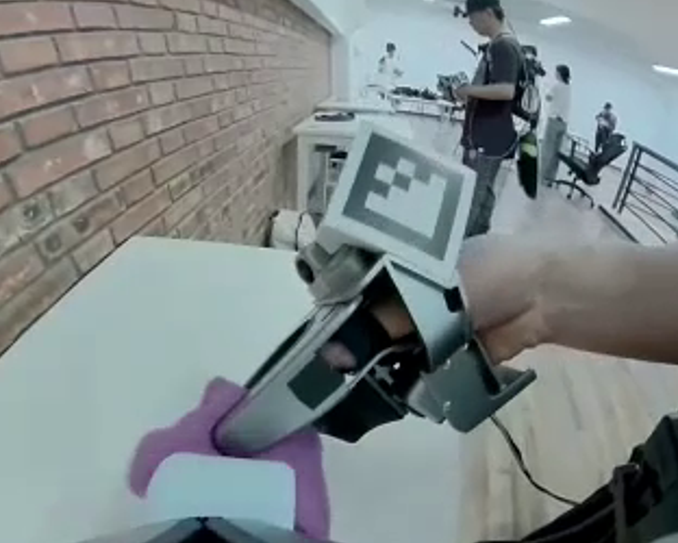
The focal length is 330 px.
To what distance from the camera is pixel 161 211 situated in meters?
0.740

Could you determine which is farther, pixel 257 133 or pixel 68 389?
pixel 257 133

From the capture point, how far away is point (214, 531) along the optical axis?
0.241 feet

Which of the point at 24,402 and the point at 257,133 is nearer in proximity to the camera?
the point at 24,402

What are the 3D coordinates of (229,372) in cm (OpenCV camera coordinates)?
(-12.3, 11.6, 35.7)

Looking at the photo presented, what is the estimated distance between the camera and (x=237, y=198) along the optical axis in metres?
1.273

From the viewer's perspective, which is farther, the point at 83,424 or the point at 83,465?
the point at 83,424

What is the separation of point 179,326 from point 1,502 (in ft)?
1.029

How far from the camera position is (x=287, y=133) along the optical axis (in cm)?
201.2

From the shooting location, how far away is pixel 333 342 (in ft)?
0.532

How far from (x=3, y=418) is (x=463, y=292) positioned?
0.464m

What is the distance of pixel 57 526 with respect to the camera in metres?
0.156

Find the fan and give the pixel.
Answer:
(222, 491)

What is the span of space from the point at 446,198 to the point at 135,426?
13.11 inches

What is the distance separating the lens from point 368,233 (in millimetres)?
155

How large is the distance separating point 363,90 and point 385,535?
454.8cm

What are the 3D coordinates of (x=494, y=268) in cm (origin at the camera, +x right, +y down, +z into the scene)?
(8.1, -0.4, 18.3)

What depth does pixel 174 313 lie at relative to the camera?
0.427 m
